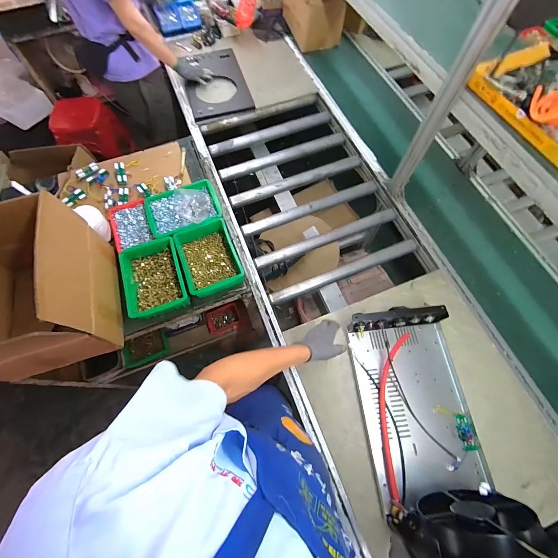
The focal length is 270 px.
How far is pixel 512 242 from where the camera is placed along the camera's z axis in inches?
38.57

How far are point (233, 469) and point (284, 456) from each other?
14.6 cm

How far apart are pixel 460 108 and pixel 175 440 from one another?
0.98m

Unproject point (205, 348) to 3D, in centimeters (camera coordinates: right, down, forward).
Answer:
(-38.0, 35.9, 139.2)

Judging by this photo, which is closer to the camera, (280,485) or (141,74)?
(280,485)

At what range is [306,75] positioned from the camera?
1.38 metres

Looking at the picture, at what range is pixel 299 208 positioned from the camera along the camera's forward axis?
1.05 m

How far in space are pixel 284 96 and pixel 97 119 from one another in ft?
3.82

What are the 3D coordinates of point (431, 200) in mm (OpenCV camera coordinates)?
(623, -321, 1095)

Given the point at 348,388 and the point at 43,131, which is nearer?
the point at 348,388

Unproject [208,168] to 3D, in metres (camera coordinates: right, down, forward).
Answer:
(-0.299, -0.470, 1.136)

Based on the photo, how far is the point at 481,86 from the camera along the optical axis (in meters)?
0.67

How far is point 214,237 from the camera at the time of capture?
38.33 inches

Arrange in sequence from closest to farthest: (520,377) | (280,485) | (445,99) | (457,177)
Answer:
(280,485), (445,99), (520,377), (457,177)

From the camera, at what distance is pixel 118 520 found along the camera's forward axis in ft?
0.57

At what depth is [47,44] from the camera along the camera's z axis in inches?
65.48

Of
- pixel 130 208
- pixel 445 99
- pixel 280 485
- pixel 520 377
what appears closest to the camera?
pixel 280 485

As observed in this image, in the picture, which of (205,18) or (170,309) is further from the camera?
(205,18)

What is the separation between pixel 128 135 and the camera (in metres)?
1.86

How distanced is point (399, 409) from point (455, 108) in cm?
86.7

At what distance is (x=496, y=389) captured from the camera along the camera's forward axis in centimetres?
83.3

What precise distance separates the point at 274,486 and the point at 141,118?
1715 mm

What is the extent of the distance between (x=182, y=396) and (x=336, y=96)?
154.1 centimetres
